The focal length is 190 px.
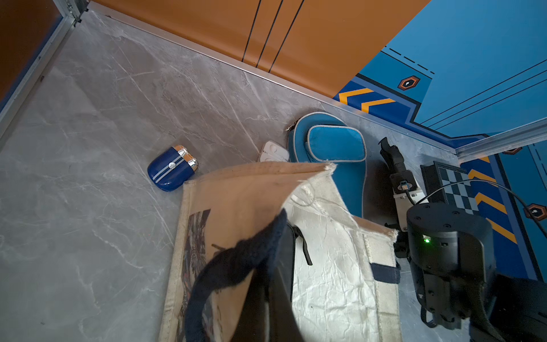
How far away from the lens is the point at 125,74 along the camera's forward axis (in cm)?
35.1

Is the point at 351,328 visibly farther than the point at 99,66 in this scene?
No

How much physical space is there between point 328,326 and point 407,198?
0.225 meters

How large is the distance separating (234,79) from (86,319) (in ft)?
1.458

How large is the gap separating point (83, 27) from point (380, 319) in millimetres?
653

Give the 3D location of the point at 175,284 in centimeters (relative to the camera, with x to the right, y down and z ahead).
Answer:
(-13.7, 16.1, 28.4)

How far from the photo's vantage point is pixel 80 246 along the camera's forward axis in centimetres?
26.2

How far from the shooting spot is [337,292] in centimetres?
26.1

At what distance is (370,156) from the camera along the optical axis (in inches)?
20.76

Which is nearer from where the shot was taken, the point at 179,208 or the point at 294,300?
the point at 294,300

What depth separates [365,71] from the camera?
480 mm

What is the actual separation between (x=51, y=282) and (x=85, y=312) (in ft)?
0.180

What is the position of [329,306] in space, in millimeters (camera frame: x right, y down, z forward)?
(84, 178, 263)

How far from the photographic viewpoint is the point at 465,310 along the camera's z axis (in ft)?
0.718

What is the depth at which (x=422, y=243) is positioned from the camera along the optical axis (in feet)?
0.753

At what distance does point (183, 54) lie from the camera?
1.336 feet

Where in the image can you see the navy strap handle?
(236, 266)

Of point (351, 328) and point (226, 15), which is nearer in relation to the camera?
point (351, 328)
